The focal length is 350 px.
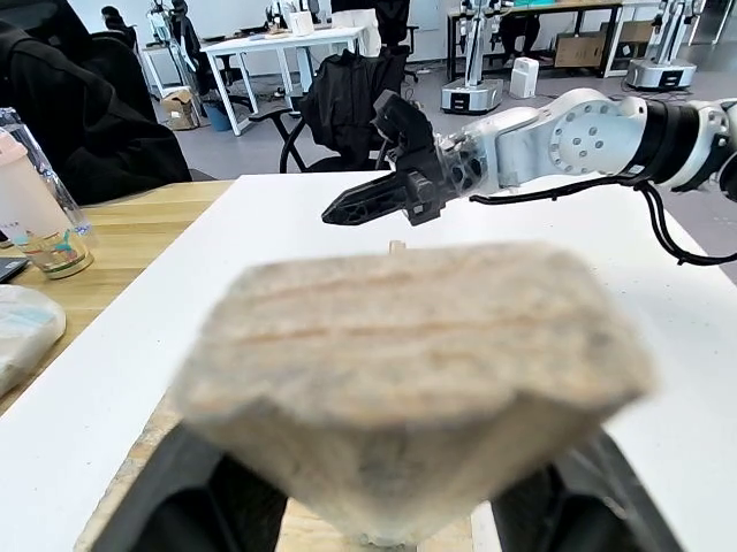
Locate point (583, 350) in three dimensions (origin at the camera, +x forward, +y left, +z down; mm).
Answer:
(50, -29, 7)

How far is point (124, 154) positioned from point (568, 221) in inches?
31.28

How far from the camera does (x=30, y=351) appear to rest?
32.2 centimetres

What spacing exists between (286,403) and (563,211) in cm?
50.6

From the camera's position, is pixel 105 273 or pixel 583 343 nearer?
pixel 583 343

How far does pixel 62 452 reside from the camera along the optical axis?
0.249 m

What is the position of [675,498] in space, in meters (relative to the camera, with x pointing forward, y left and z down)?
(0.212, -0.183, 0.121)

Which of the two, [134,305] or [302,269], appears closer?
[302,269]

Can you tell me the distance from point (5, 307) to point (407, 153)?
1.423 ft

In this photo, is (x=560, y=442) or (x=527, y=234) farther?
(x=527, y=234)

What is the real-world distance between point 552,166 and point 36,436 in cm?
45.8

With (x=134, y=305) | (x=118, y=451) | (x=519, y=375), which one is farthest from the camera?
(x=134, y=305)

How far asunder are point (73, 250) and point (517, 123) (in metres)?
0.536

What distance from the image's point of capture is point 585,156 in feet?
0.933

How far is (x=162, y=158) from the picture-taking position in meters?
0.693

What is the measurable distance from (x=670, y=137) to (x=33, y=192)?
65.3 centimetres

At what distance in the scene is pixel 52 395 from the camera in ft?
0.944

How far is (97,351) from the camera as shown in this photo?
1.062ft

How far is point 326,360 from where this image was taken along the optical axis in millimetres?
53

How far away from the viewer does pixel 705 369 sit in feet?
0.912

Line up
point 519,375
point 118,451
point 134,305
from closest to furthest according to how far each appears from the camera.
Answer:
point 519,375, point 118,451, point 134,305

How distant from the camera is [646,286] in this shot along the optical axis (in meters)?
0.350

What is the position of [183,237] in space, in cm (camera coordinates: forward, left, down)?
(47.6, 26.6, -8.8)
